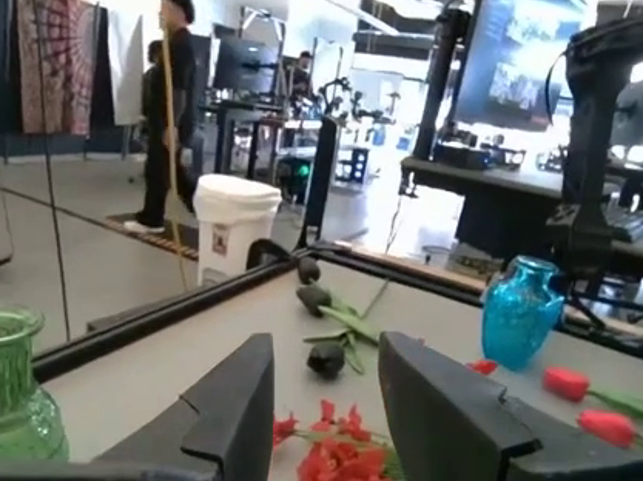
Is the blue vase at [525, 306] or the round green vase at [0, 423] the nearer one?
round green vase
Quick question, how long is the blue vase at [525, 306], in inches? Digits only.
5.1
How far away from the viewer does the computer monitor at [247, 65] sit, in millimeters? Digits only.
4297
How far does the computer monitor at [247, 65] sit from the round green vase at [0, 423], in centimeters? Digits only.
445.5
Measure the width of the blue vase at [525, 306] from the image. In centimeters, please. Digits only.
8.3
